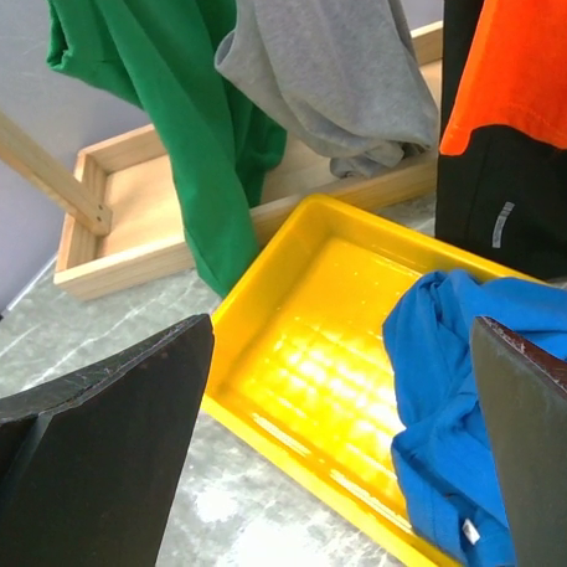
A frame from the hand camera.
[request] distance from fingertips to the blue garment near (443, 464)? Use centimeters. No need to be exact. Spell it out.
[reply] Twenty-eight centimetres.
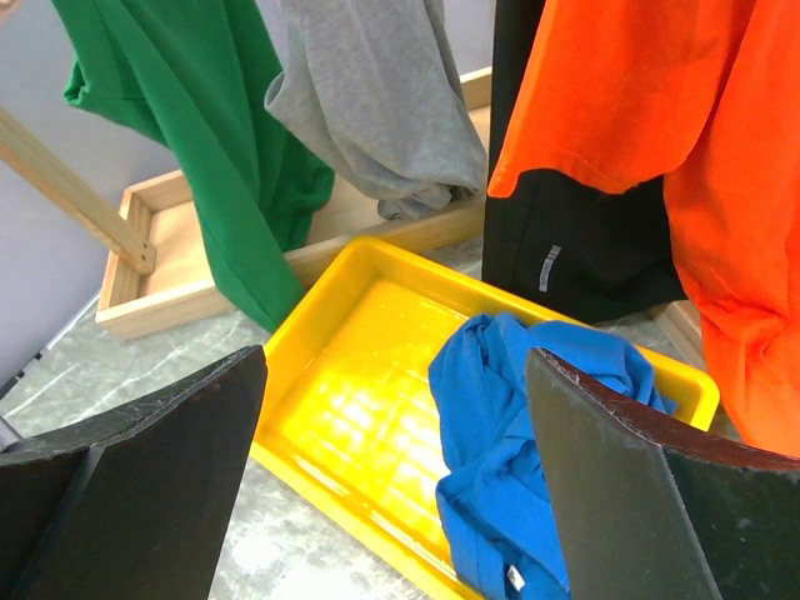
[request] distance from fingertips to the blue garment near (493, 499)? Use centimeters. No need to be exact. Spell it out.
[reply] Twenty-eight centimetres.
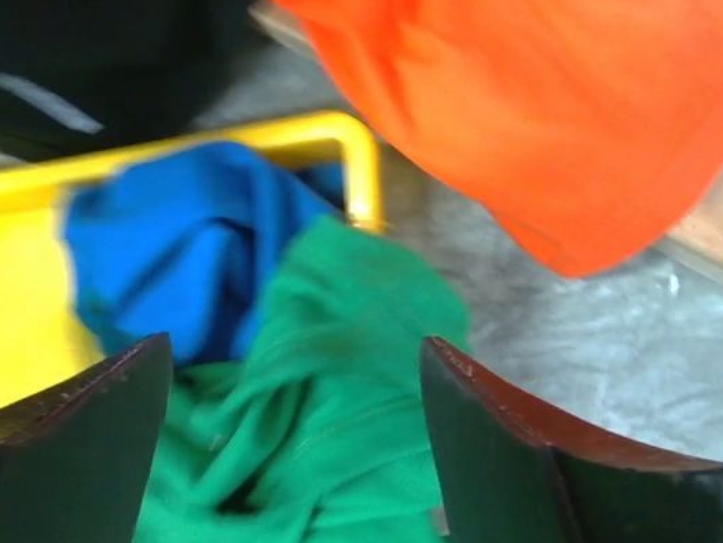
[request] distance from fingertips to the orange T-shirt near (562, 87)? Use centimeters. No need to be exact. Spell it out.
[reply] Eighteen centimetres.
